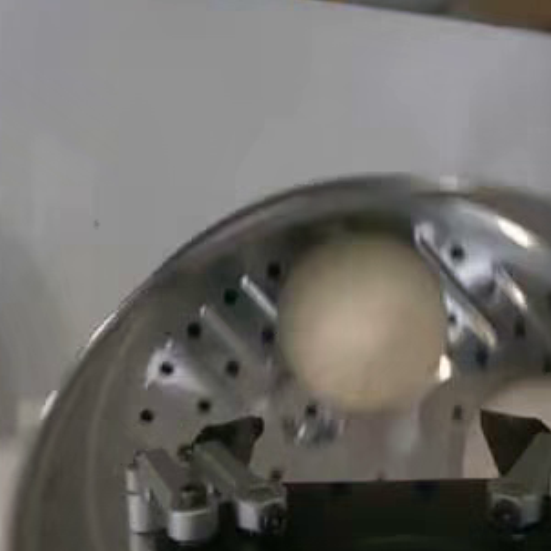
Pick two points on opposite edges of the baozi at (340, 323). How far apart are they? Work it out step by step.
Actual size ~ 6.8 cm
Edges: (280, 323), (446, 323)
Size in the image = 446 - 280 = 166 px
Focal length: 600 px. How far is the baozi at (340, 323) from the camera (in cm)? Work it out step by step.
Distance from the camera = focal length * actual size / size in the image = 600 * 6.8 / 166 = 24.6 cm
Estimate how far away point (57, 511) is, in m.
0.246
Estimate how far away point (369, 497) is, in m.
0.155
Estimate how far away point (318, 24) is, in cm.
39.4
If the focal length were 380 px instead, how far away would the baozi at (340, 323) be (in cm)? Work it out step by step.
Distance from the camera = focal length * actual size / size in the image = 380 * 6.8 / 166 = 15.6 cm
